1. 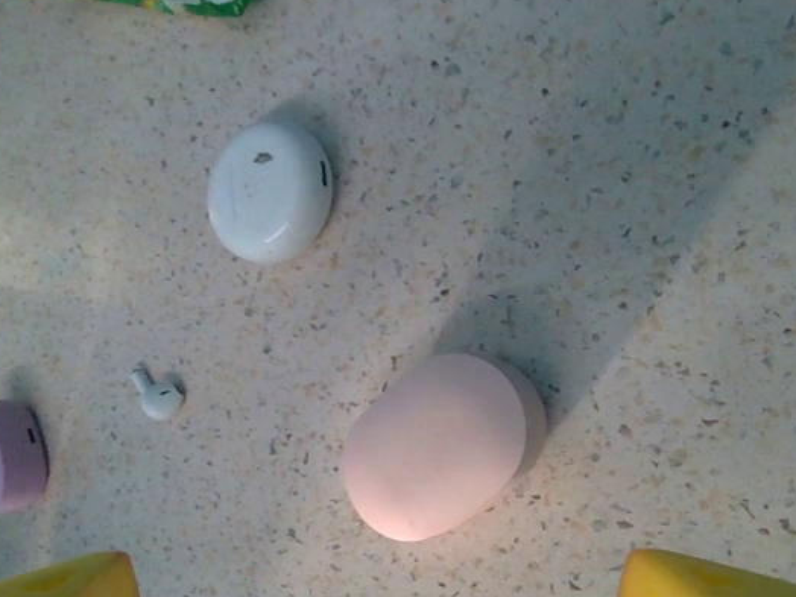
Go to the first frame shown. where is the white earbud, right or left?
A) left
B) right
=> A) left
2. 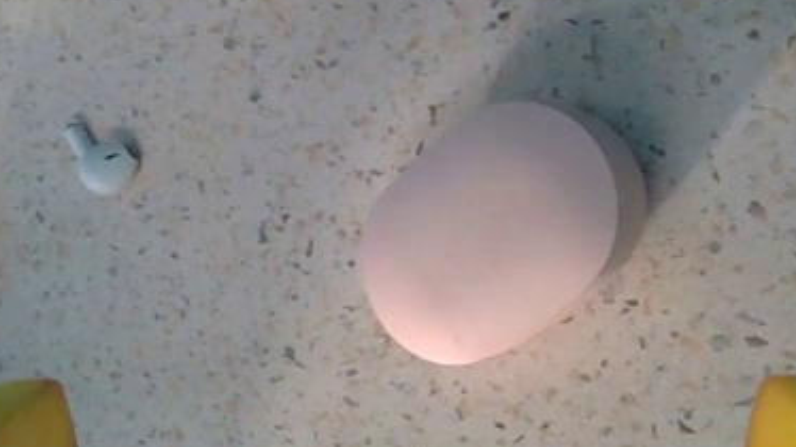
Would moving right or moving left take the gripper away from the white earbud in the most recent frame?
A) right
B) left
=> A) right
